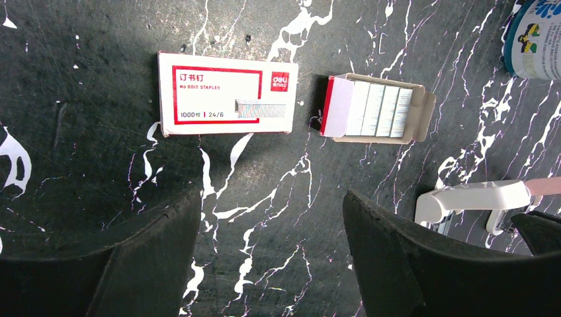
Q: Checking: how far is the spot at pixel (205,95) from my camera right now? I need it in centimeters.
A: 13.5 cm
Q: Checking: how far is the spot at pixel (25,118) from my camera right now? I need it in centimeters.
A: 12.3 cm
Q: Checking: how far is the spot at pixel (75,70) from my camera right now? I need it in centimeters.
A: 12.5 cm
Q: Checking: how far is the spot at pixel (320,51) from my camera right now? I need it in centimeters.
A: 16.9 cm
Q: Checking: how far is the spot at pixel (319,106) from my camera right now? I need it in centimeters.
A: 18.1 cm
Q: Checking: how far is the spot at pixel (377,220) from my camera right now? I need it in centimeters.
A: 10.0 cm
